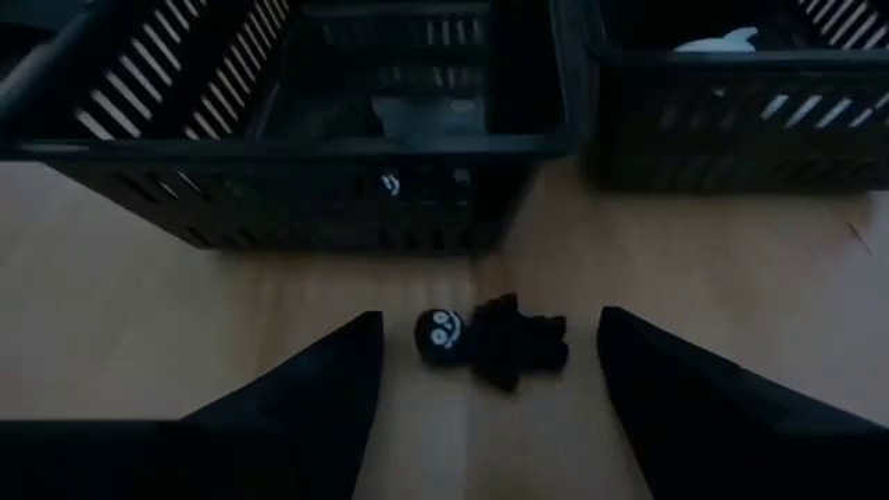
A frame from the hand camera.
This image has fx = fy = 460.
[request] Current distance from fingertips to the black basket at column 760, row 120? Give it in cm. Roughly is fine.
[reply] about 8 cm
